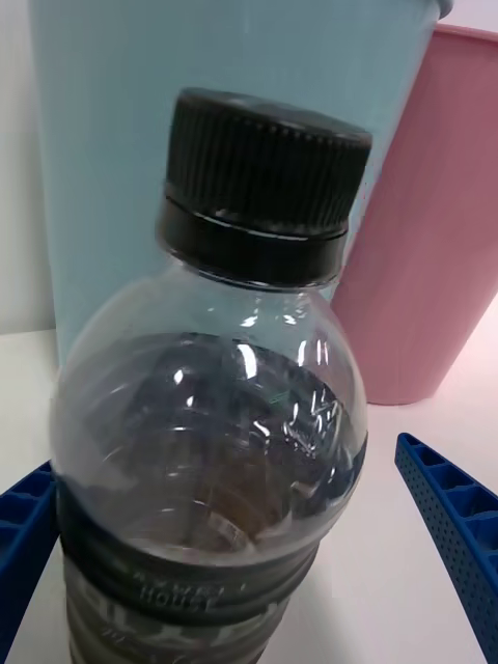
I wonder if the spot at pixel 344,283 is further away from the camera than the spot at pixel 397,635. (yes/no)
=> Yes.
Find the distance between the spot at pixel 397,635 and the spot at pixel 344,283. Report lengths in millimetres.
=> 184 millimeters
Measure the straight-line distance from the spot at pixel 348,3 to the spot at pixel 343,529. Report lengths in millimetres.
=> 219 millimeters
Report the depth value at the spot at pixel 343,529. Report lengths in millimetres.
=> Close to 212 millimeters.
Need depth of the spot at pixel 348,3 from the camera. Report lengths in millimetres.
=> Its depth is about 109 millimeters.
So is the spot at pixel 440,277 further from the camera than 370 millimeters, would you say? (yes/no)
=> No.
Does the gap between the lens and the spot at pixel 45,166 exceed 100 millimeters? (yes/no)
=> Yes.
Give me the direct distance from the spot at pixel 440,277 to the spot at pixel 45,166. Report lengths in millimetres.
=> The distance is about 215 millimeters.
